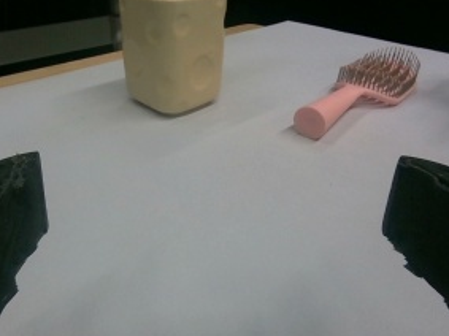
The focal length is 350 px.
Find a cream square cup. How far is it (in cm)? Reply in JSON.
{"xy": [172, 13], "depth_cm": 28.6}
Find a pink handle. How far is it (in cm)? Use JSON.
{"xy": [319, 114], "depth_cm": 29.8}
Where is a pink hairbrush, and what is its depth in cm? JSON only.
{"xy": [376, 78], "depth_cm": 37.1}
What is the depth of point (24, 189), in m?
0.074
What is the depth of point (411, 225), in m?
0.082
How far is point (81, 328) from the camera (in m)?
0.162
